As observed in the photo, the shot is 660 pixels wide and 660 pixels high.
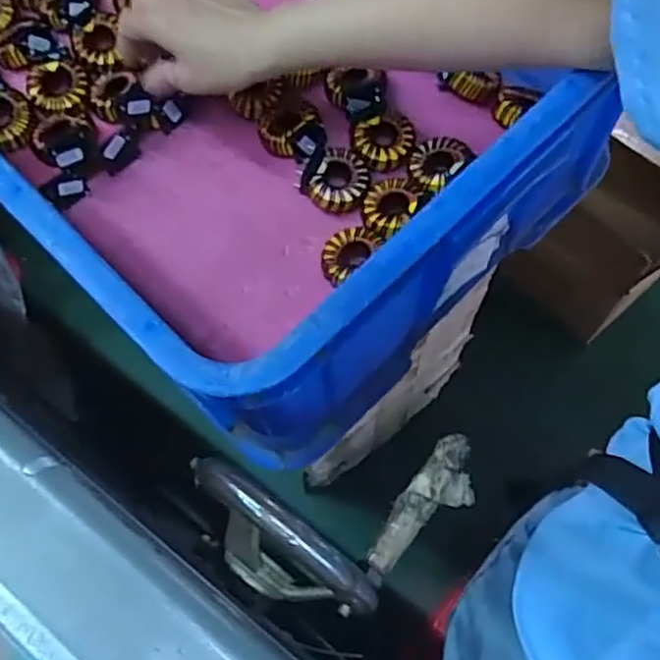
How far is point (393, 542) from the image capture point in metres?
0.291

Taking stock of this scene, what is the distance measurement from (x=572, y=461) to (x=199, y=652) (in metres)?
0.925

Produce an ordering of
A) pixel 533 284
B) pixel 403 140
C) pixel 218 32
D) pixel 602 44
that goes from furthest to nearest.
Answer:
pixel 533 284 > pixel 403 140 > pixel 218 32 > pixel 602 44

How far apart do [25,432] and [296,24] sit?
12.08 inches

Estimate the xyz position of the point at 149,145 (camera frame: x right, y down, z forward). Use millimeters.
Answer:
(-156, -160, 560)

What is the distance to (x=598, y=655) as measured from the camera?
12.00 inches

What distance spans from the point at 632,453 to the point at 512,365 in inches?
25.53

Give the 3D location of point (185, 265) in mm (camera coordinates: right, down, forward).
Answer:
(-115, -51, 511)

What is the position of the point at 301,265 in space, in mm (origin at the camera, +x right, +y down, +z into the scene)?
(-23, -50, 506)

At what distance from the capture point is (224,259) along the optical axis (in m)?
0.514

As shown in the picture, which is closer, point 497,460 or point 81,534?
point 81,534

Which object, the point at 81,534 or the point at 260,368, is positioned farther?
the point at 260,368

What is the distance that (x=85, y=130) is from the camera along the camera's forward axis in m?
0.510

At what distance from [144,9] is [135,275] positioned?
194 mm

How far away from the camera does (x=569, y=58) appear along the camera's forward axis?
1.148 feet

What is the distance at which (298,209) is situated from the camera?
528 mm

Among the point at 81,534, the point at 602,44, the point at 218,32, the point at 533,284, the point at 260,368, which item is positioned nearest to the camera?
the point at 81,534

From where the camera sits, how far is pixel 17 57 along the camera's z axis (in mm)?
552

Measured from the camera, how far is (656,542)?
32.4 centimetres

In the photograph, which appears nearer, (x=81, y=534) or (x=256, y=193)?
(x=81, y=534)

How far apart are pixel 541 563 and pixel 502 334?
0.714 m

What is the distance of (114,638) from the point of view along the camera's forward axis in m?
0.201

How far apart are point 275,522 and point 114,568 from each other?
6.4 centimetres
